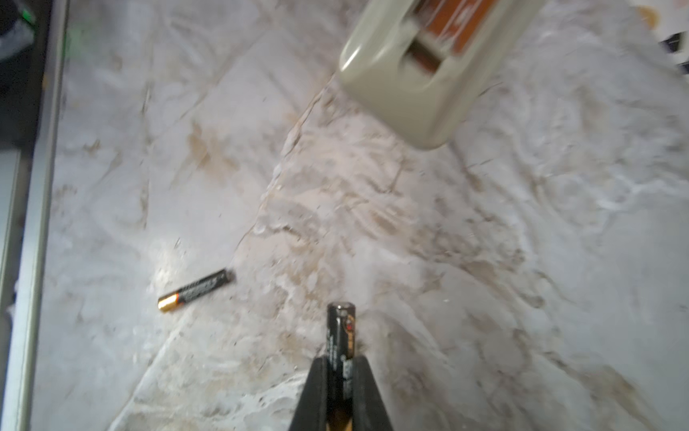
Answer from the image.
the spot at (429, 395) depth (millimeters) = 185
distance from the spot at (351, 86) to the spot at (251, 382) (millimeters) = 171
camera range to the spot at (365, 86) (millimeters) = 92
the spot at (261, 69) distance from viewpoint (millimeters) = 254
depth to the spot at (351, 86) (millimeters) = 93
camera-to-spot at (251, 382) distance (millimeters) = 170
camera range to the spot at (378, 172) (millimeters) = 238
